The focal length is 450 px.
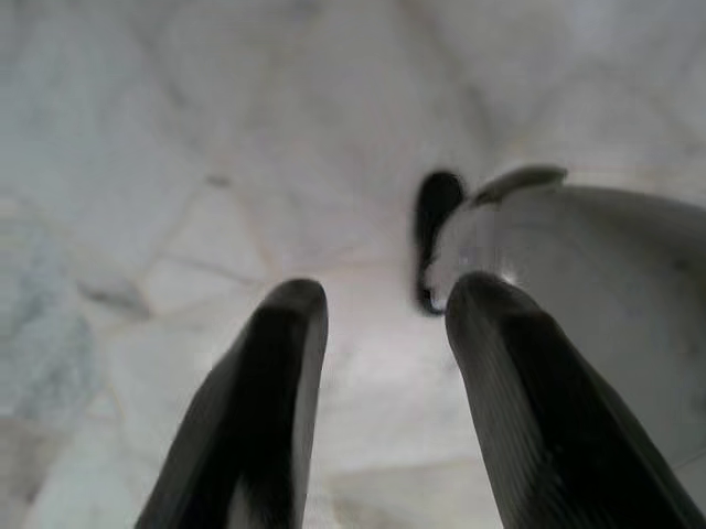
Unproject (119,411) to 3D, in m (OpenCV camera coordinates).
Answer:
(-0.384, 0.240, 0.725)

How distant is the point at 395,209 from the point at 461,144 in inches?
4.86

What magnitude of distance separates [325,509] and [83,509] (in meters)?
0.449

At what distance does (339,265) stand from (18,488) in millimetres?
710

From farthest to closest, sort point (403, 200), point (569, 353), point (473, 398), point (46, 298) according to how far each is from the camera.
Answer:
point (46, 298) → point (403, 200) → point (473, 398) → point (569, 353)

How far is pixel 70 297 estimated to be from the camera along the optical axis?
27.10 inches

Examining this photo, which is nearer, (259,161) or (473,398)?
(473,398)

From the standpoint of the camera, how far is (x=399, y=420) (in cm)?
67.4

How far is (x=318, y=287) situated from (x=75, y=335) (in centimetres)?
74.9

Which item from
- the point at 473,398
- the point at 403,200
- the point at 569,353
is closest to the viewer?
the point at 569,353

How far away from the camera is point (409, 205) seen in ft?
2.034

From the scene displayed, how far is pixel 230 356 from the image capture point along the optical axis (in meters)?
0.068

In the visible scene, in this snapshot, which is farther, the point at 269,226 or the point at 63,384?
the point at 63,384

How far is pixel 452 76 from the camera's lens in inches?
23.33

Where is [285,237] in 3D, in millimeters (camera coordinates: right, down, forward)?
(-102, -37, 645)

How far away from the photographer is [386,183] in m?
0.618

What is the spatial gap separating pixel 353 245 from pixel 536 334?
570 millimetres

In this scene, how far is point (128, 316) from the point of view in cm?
68.5

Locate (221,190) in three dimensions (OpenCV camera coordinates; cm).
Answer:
(-19.3, -10.5, 64.1)

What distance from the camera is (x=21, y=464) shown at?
0.774 metres

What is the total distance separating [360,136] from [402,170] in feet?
0.241

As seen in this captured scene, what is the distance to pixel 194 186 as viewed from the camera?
644mm

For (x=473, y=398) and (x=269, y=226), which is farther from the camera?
(x=269, y=226)
